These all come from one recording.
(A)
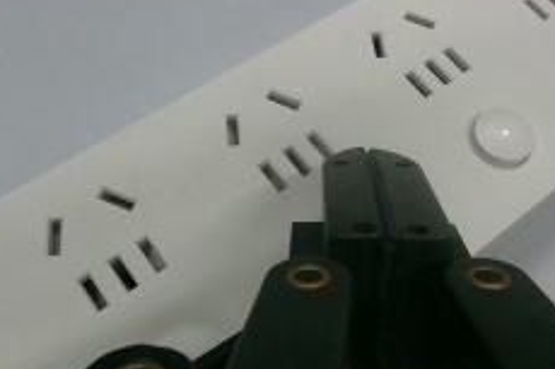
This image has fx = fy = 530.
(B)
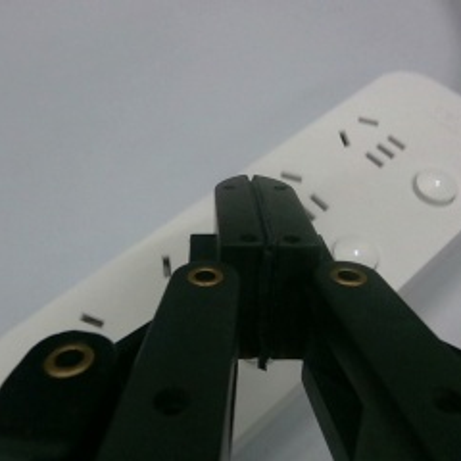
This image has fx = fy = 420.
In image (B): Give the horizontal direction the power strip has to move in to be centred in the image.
Left.
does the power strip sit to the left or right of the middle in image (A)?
Left.
